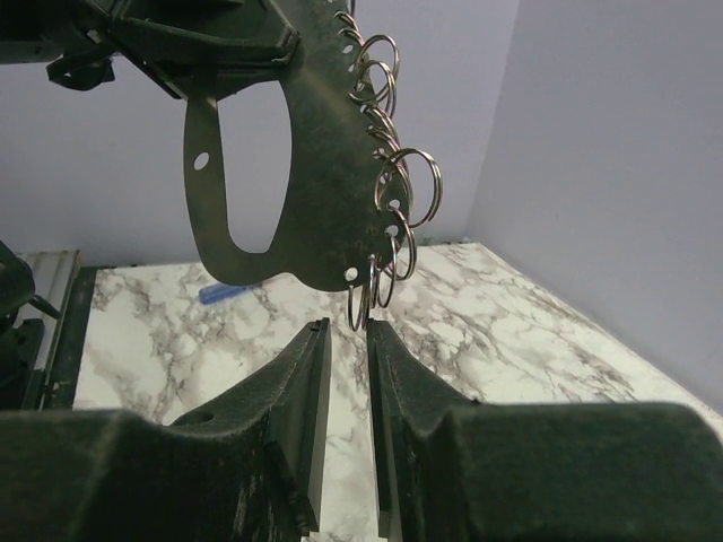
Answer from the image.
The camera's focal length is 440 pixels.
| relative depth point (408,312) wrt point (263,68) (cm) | 48.4 |
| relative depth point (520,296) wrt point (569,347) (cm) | 11.7 |
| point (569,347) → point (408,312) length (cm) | 23.8 |
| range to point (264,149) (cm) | 72.6 |
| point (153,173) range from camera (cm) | 67.7 |
